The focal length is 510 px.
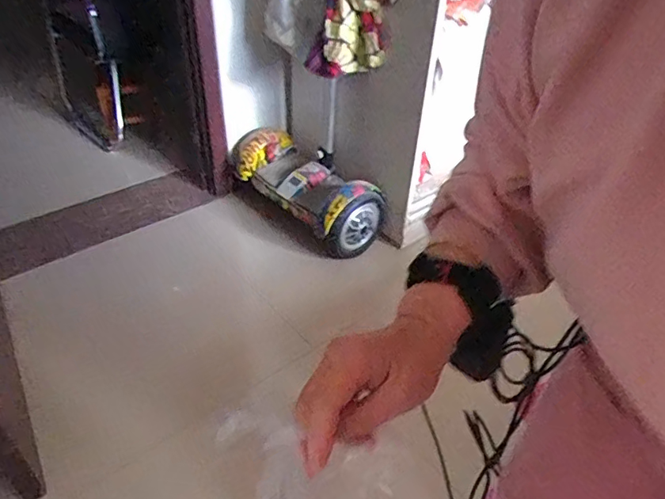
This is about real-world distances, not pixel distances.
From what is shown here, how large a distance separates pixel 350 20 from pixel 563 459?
119.0cm

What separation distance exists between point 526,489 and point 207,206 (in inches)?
60.18

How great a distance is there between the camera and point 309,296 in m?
1.731

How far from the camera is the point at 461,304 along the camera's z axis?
37.8 cm

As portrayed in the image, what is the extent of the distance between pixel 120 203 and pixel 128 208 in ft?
0.123

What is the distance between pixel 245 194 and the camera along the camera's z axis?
1.905 metres

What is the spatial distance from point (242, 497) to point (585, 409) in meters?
0.847

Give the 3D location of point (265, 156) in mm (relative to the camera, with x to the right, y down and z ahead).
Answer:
(-246, -343, 1863)

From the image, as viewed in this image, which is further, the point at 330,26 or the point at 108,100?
the point at 108,100

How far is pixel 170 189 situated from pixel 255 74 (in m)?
0.653

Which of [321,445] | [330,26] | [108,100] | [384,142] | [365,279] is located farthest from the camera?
[108,100]

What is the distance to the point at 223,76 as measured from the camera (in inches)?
60.63

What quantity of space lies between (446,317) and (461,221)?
0.086 metres

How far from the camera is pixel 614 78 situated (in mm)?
225

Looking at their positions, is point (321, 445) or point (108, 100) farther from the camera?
point (108, 100)

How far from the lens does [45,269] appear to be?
159.5cm

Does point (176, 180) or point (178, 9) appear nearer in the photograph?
point (178, 9)

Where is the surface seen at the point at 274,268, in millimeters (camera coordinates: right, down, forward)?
(-198, 66, 1719)

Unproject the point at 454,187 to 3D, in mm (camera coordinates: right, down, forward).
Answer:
(103, -53, 429)

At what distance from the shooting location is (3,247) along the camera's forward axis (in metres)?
1.835

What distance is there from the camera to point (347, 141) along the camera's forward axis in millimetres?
1629

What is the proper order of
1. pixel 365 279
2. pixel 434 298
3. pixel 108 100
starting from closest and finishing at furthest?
pixel 434 298, pixel 365 279, pixel 108 100

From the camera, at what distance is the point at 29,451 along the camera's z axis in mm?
1071
